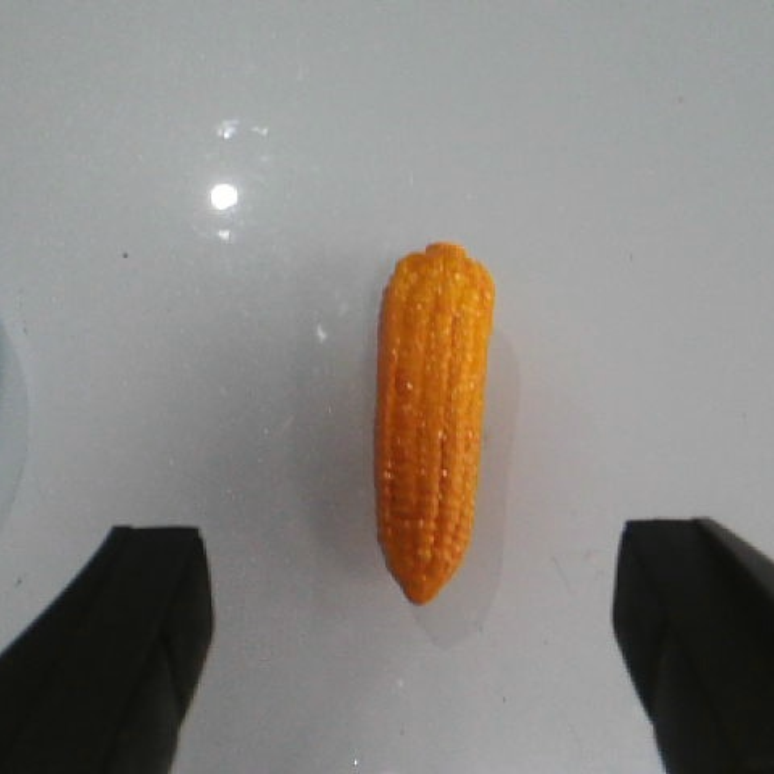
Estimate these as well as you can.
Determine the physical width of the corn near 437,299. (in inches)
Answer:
1.6
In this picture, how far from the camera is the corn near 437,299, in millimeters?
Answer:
310
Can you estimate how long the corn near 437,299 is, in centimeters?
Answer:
14.0
